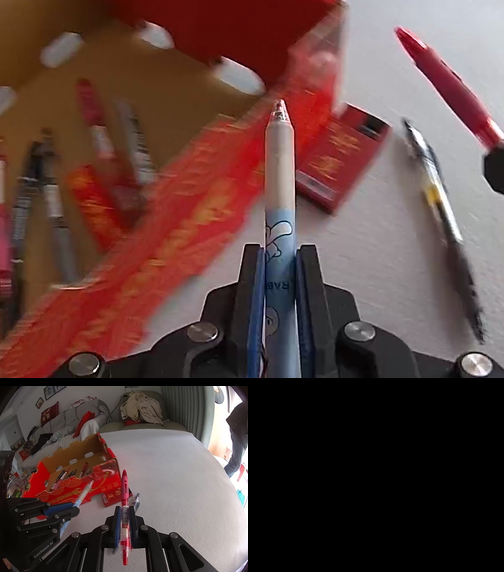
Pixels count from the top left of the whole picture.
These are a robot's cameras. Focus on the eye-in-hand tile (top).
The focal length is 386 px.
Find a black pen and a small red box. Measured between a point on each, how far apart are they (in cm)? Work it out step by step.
Black pen: at (444, 222), depth ≈ 19.4 cm
Small red box: at (338, 160), depth ≈ 21.5 cm
Offset across the image ≈ 6.6 cm
Depth offset = 21.5 - 19.4 = 2.1 cm
Distance = sqrt(offset across the image^2 + depth offset^2) = sqrt(6.6^2 + 2.1^2) = 6.9 cm
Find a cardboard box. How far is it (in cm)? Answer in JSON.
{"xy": [138, 235], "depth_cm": 12.5}
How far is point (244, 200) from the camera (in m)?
0.18
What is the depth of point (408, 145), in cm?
22.7
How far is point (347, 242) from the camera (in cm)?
19.3
